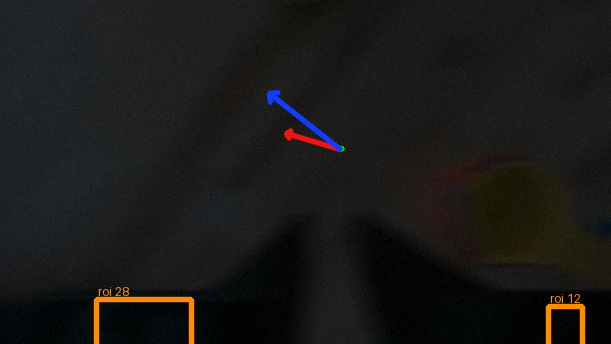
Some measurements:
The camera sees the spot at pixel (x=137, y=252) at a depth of 0.287 m.
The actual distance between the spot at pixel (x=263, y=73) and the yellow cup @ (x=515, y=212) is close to 0.238 m.
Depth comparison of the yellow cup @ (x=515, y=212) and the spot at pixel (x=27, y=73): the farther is the spot at pixel (x=27, y=73).
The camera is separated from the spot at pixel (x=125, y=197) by 0.286 m.
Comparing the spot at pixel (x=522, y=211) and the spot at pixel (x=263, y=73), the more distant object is the spot at pixel (x=263, y=73).
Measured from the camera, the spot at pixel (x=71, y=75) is 0.283 m away.
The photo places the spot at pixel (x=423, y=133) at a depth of 0.281 m.
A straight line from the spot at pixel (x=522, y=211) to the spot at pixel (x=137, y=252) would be 0.331 m long.
